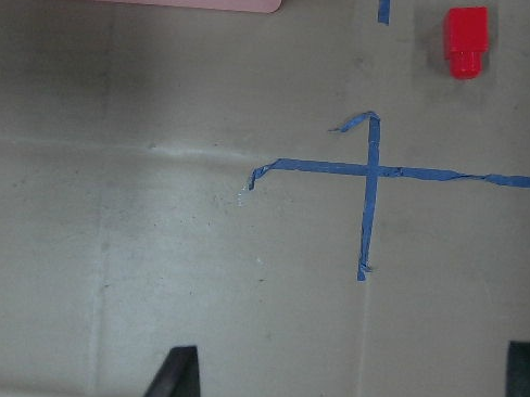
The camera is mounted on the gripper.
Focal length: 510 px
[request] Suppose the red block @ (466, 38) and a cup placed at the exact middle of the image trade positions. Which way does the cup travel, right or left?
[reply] right
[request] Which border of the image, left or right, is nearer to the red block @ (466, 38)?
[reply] right
